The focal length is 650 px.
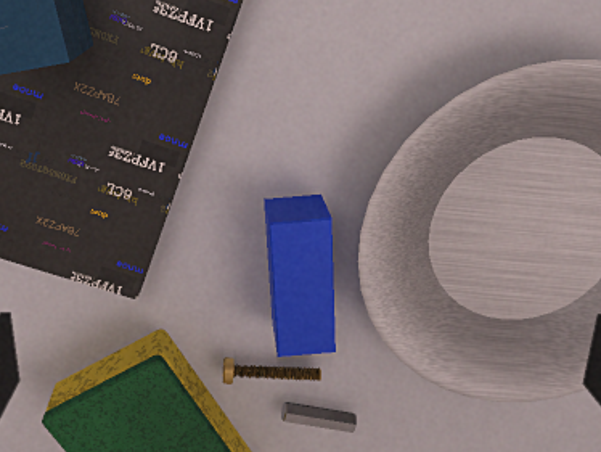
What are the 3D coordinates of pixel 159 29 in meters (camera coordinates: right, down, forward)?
(-0.049, -0.068, 0.219)

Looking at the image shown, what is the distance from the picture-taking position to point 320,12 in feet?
0.790

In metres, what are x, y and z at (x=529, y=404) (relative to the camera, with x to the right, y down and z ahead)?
(0.106, 0.083, 0.322)

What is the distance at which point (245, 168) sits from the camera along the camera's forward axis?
260 mm

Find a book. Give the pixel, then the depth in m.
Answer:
(47, 132), 0.227 m

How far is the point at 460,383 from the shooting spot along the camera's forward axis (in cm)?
29.1

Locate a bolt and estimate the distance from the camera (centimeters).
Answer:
(267, 372), 29.0 centimeters

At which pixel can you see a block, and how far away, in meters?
(301, 274), 0.252 meters

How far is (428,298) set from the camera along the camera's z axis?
0.284 m

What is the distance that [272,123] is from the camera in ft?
0.836

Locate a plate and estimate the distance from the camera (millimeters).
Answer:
(543, 226), 282 millimeters

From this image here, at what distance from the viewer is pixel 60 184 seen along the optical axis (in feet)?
0.771

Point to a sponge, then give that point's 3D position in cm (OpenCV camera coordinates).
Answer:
(156, 444), at (-6.1, 9.2, 27.5)

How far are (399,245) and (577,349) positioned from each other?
9.5 centimetres

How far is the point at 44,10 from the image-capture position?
17.5cm

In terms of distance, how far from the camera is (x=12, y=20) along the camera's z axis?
0.174 m
